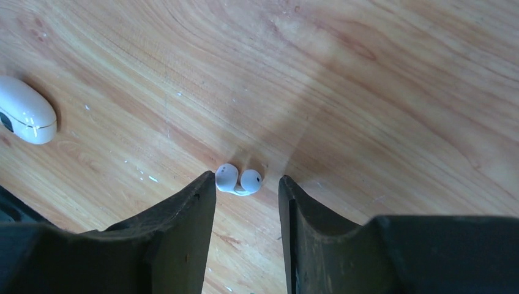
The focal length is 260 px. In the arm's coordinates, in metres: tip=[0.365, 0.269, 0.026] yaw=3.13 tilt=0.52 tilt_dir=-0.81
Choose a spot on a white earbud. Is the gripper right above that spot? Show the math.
White earbud: at (249, 186)
Going straight down, the gripper lands at: (248, 173)
Offset right in the picture ≈ 0.001 m
Offset up in the picture ≈ -0.007 m
Picture right, in the arm's axes = (cos(yaw), sin(yaw)) = (cos(3.13), sin(3.13)) = (-1.000, 0.012)
Picture up, in the arm's axes = (-sin(yaw), cos(yaw)) = (-0.012, -1.000)
Move = offset right × picture right + offset up × picture up = 0.001 × (-1.000, 0.012) + (-0.007) × (-0.012, -1.000) = (-0.001, 0.007) m
Goal = tip + move = (0.365, 0.269) + (-0.001, 0.007) = (0.364, 0.276) m
Distance to move = √((-0.001)² + 0.007²) = 0.007 m
Lined up (within 0.02 m)? 0.007 < 0.02, so yes
